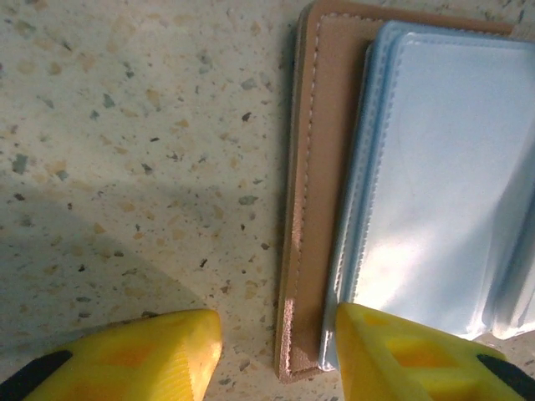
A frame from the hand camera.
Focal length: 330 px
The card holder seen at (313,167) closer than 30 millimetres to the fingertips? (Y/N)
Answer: N
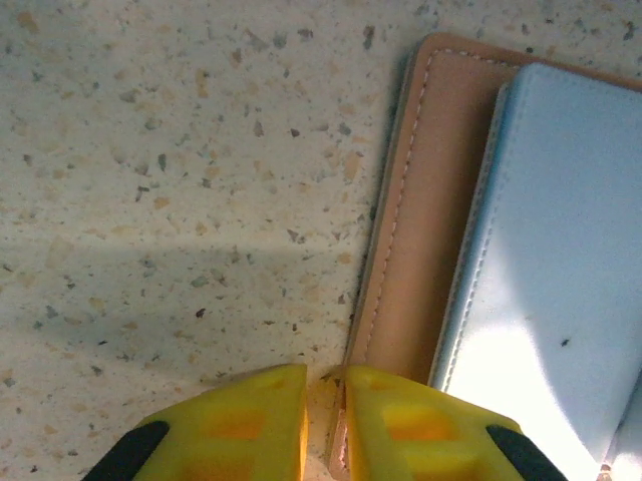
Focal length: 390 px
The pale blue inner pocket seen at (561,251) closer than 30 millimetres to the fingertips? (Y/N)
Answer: N
